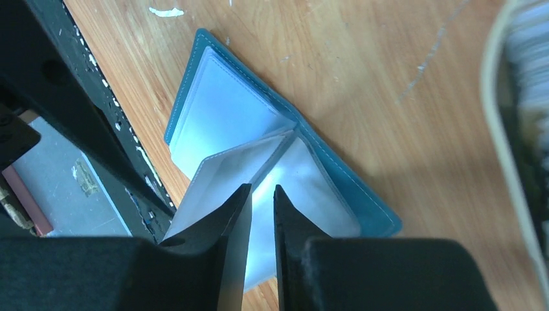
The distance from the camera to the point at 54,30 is 272 mm.
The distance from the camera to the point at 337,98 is 141 mm.
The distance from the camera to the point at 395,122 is 130 mm.
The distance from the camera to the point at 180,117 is 191 mm.
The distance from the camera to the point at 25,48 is 85 mm.
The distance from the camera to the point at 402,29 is 115 mm.
